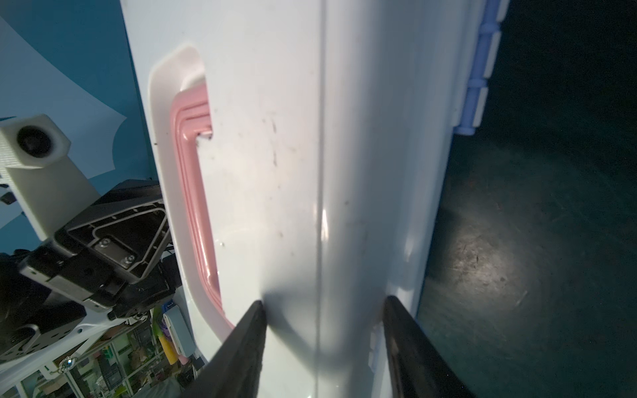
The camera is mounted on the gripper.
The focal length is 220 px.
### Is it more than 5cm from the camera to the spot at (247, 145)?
yes

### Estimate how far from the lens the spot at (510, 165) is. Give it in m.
0.128m from the camera.

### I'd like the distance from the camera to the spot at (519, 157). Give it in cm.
The camera is 12.5cm from the spot at (519, 157).

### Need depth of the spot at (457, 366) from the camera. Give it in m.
Depth: 0.178m.

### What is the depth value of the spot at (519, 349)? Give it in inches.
Maybe 5.8in.

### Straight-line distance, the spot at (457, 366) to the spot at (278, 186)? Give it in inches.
Close to 8.4in.

